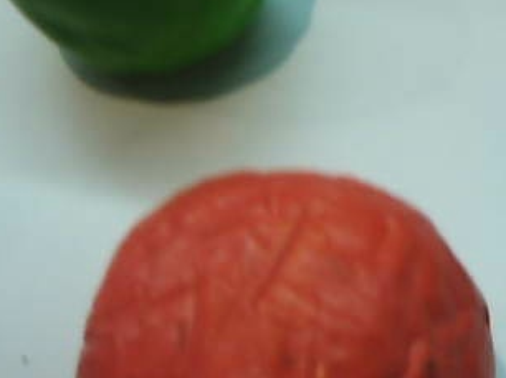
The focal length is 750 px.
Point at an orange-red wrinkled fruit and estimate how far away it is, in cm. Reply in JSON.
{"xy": [290, 352], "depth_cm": 10.4}
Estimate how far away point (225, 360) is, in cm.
10.4
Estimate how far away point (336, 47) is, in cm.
24.0
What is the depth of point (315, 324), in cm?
10.7
